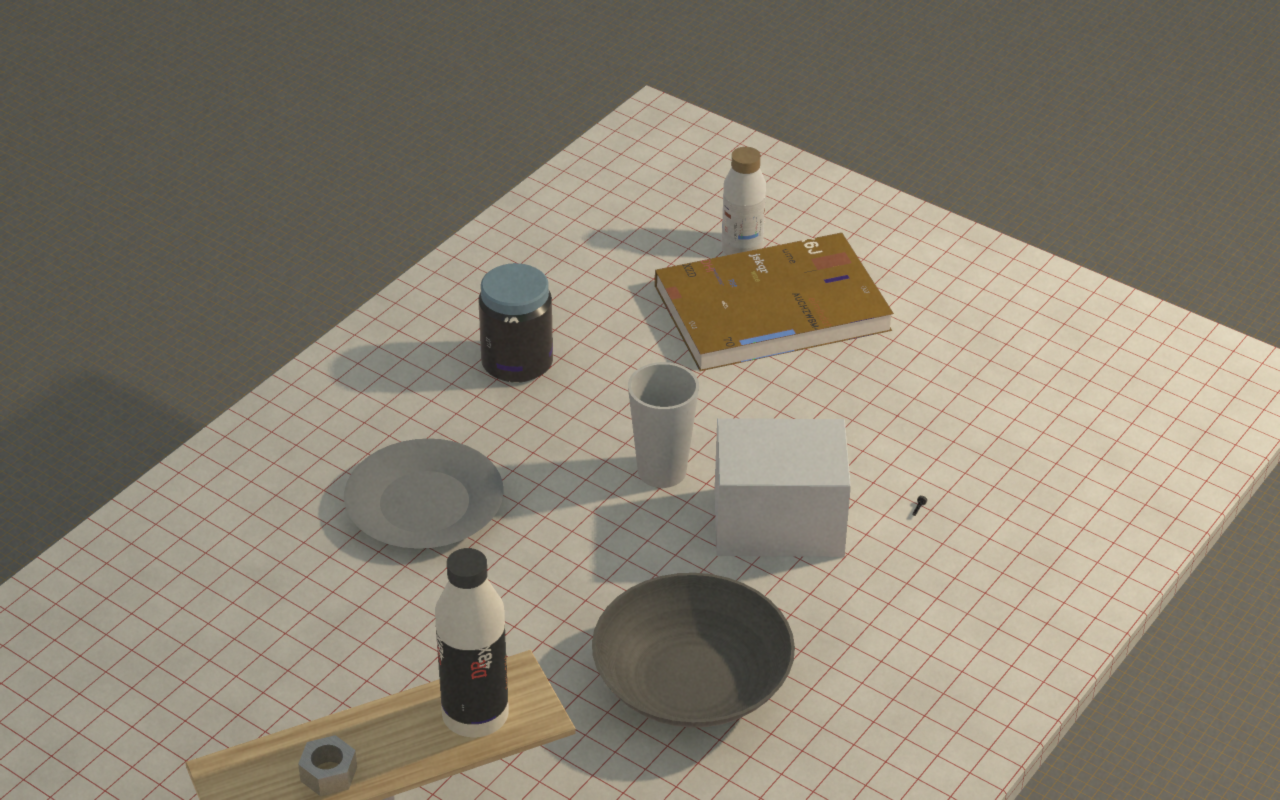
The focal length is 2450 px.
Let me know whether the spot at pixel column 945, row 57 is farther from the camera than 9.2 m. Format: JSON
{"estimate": false}
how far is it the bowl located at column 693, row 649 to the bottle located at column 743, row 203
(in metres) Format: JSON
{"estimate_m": 0.57}
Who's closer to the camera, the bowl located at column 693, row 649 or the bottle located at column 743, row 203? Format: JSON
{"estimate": "bowl"}
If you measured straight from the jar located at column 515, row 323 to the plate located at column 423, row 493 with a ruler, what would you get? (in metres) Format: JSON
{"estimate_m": 0.19}
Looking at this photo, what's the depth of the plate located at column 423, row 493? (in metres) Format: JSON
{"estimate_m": 2.30}
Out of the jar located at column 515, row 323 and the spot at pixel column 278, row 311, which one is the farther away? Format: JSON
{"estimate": "spot at pixel column 278, row 311"}
